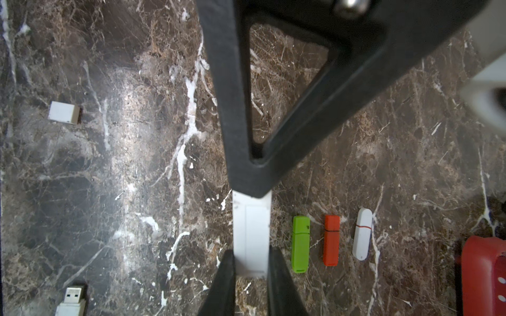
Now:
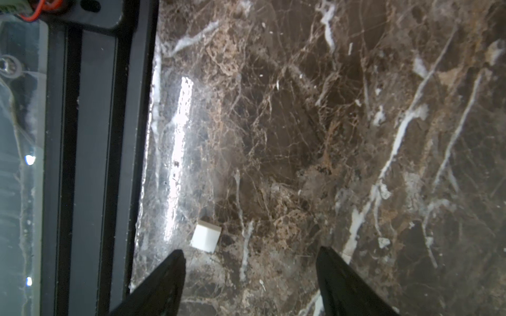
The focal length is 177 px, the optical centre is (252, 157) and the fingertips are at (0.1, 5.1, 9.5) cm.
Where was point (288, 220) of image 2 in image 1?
[136, 94]
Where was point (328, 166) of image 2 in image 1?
[157, 51]
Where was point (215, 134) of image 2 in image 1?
[60, 37]
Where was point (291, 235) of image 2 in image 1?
[142, 105]
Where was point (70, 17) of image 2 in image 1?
out of view
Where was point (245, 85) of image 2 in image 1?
[78, 2]
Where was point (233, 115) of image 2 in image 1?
[73, 22]
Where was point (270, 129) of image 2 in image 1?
[105, 29]
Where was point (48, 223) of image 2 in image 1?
out of view
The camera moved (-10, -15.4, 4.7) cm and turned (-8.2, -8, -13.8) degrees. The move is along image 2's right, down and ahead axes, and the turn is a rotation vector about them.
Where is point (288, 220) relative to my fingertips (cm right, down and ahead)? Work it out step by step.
Same point in image 1: (136, 94)
Lens distortion: small
Without the rotation = (136, 94) rotated by (8.2, 8, 13.8) degrees = (182, 46)
Parallax in y = 46 - 220 = -174 px
Pixels from centre = 46 - 157 = -111 px
Depth = (focal length * move down - pixels from centre * move ahead) / parallax = (177 * (-15.4) - (-111) * 4.7) / (-174) = (-2725.8 - (-521.7)) / (-174) = -2204.1 / (-174) = 12.7 cm
Right of the camera: about 2.5 cm
Down from the camera: about 4.2 cm
From the fingertips = (right, down, depth) - fingertips = (2.5, 4.2, 12.7) - (0.1, 5.1, 9.5) = (2.4, -0.9, 3.2) cm
Between the fingers? no
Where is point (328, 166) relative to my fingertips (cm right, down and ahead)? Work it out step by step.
Same point in image 1: (157, 51)
Lens distortion: small
Without the rotation = (157, 51) rotated by (8.2, 8, 13.8) degrees = (210, 2)
Parallax in y = 2 - 166 = -164 px
Pixels from centre = 2 - 157 = -155 px
Depth = (focal length * move down - pixels from centre * move ahead) / parallax = (177 * (-15.4) - (-155) * 4.7) / (-164) = (-2725.8 - (-728.5)) / (-164) = -1997.3 / (-164) = 12.2 cm
Right of the camera = (x - centre x) * depth / focal length = (328 - 252) * 12.2 / 177 = 5.2 cm
Down from the camera = (y - centre y) * depth / focal length = (166 - 157) * 12.2 / 177 = 0.6 cm
From the fingertips = (right, down, depth) - fingertips = (5.2, 0.6, 12.2) - (0.1, 5.1, 9.5) = (5.1, -4.5, 2.7) cm
Between the fingers? no
